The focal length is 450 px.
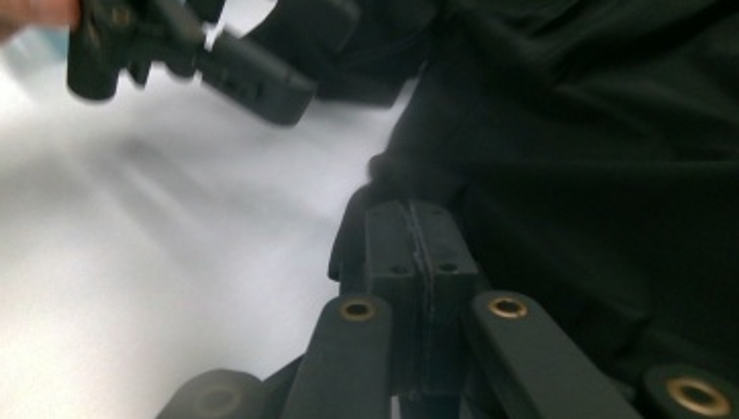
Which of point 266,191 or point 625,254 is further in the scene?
point 266,191

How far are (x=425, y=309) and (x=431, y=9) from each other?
0.210 meters

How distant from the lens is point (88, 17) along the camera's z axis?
0.155 meters

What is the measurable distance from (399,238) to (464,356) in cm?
2.6

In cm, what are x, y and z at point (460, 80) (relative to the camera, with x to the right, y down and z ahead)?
(4.9, -7.0, 24.3)

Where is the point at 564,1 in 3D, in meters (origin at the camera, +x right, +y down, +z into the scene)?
(0.119, -0.127, 0.271)

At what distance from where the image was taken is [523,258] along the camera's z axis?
0.554 ft

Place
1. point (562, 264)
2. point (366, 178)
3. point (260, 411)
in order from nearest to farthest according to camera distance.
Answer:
point (260, 411) < point (562, 264) < point (366, 178)

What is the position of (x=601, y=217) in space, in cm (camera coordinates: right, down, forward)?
(9.0, 0.3, 17.2)

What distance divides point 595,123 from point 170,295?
21.0 centimetres

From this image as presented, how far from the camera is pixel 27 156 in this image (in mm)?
271

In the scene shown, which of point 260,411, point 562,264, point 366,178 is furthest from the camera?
point 366,178

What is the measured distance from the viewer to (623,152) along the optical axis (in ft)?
0.661

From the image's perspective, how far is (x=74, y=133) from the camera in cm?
28.0

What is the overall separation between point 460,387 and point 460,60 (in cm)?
20.4

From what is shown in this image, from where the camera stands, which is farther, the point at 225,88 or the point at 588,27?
the point at 588,27

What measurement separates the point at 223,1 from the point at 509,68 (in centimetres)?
14.5

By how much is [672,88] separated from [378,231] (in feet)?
0.667

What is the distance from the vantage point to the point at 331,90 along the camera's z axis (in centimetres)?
25.6

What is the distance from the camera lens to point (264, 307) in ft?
0.589

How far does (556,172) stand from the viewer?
7.47 inches

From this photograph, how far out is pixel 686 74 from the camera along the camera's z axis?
222 millimetres

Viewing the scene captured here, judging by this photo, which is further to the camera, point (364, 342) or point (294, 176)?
point (294, 176)
